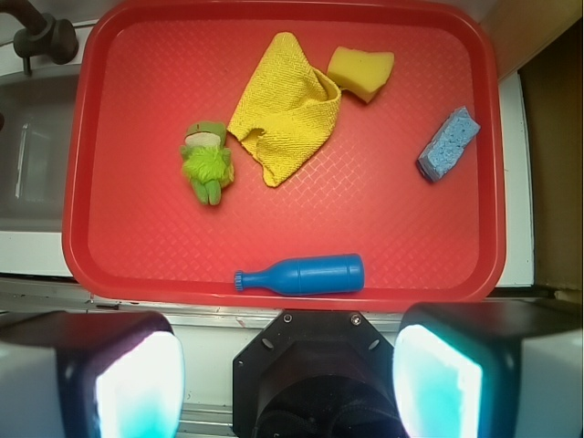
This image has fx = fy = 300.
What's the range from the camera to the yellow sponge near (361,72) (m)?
0.271 m.

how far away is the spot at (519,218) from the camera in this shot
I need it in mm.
The camera is 276 mm from the spot at (519,218).

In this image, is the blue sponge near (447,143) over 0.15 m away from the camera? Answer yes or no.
Yes.

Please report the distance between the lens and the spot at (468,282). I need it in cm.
Roughly 26.6 cm.

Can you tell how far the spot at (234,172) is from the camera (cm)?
I'd say 28.4 cm.

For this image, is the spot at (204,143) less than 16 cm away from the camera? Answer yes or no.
No.

